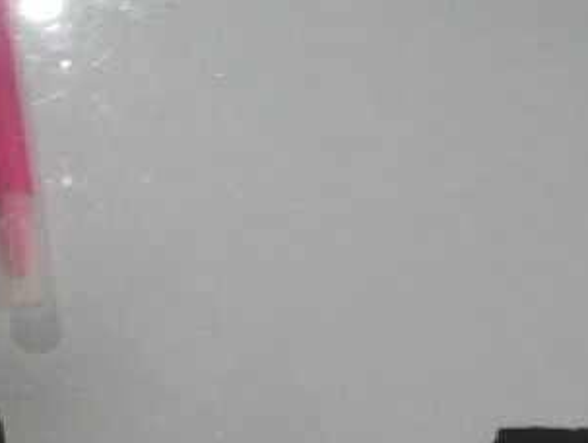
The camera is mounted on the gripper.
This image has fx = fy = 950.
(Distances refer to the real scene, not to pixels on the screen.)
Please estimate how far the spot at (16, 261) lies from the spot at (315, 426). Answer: 4.3 in.
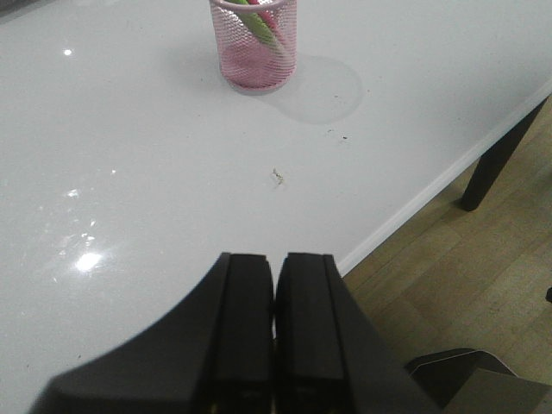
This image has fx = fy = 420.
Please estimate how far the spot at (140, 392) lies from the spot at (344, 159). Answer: 13.2 in.
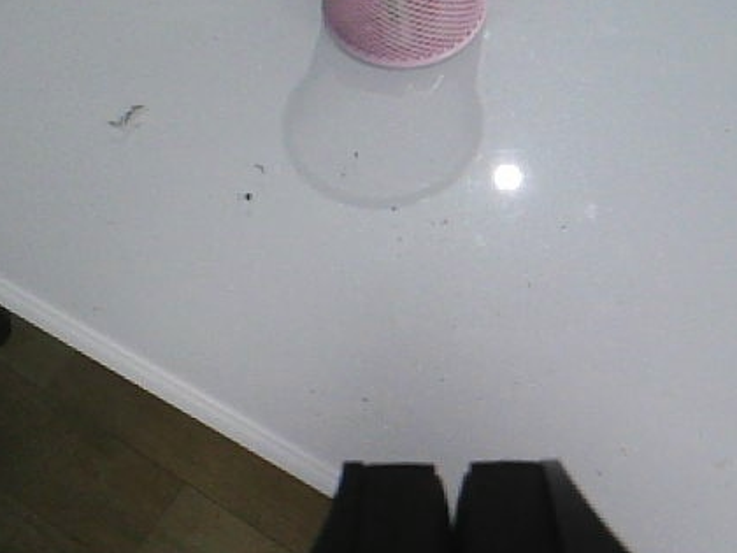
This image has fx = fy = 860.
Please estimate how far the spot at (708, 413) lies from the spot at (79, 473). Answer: 37.7 in.
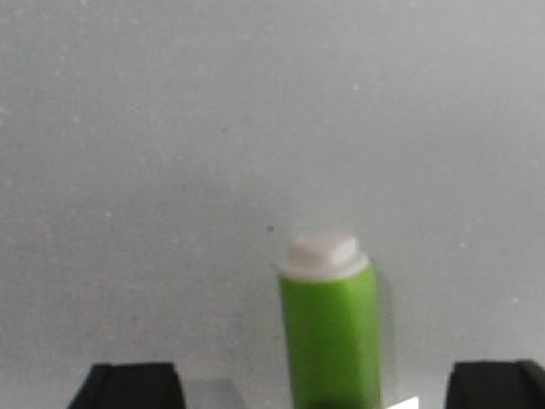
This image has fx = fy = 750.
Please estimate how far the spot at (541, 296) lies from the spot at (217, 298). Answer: 2.3 in.
